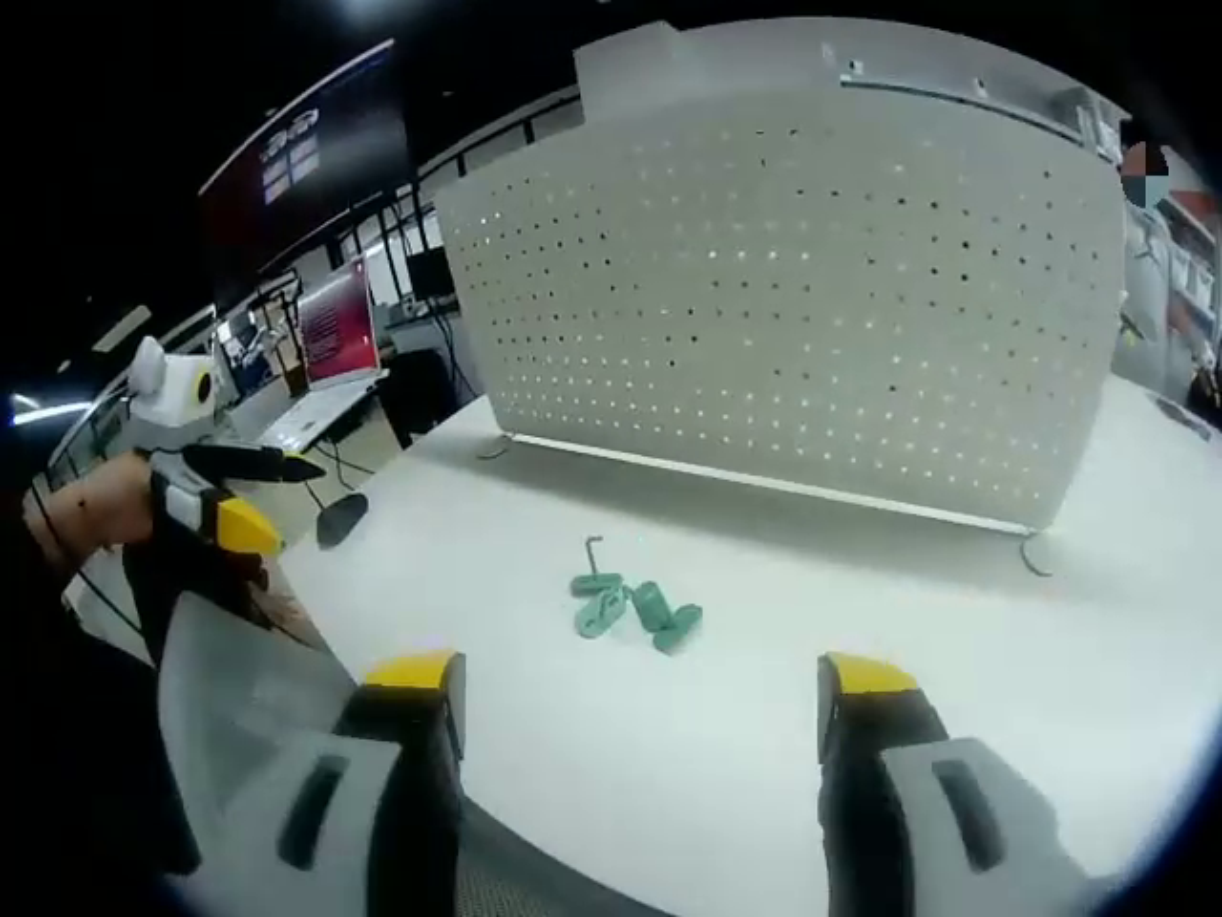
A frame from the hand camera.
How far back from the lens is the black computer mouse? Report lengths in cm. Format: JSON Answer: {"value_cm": 44.5}
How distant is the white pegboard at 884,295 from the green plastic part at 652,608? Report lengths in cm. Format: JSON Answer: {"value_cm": 30.2}
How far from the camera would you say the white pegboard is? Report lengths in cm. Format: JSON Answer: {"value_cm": 24.5}
